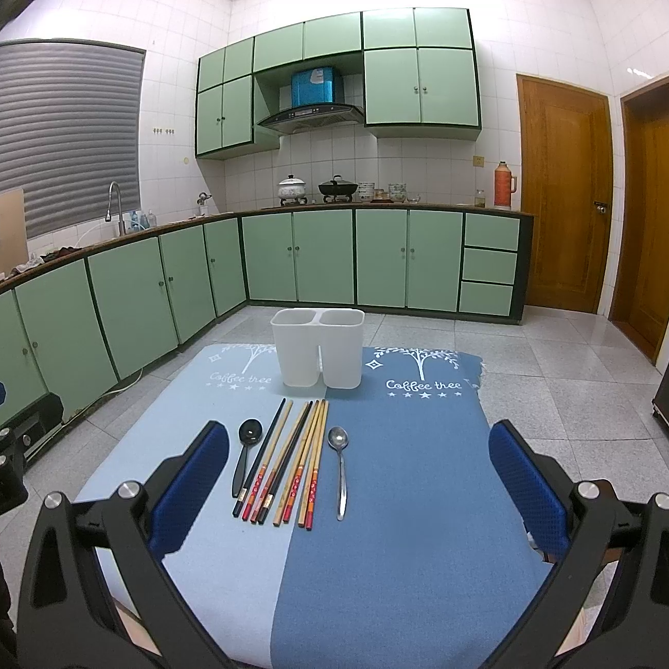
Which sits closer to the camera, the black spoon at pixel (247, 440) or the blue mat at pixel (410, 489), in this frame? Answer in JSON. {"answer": "blue mat"}
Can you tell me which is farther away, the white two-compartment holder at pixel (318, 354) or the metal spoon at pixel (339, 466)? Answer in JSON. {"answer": "white two-compartment holder"}
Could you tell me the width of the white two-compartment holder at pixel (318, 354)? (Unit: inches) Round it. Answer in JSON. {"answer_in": 6}
